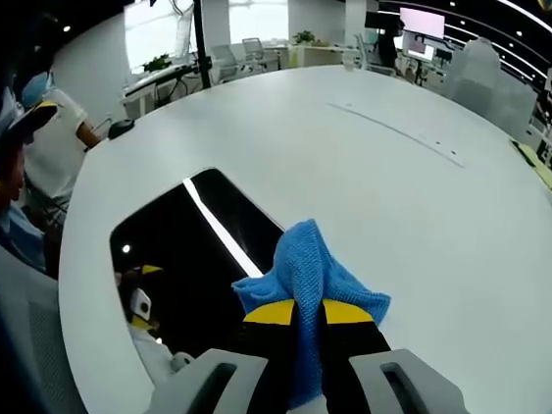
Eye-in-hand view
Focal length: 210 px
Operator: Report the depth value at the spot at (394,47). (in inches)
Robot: It's roughly 55.4 in from the lens.
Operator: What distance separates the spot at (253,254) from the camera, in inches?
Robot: Its depth is about 6.2 in.
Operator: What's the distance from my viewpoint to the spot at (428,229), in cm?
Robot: 15.8 cm, roughly.
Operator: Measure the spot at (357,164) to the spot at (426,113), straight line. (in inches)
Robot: approx 14.1 in
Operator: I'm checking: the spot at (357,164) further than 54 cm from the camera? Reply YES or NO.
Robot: NO
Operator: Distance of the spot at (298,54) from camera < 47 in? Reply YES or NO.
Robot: NO
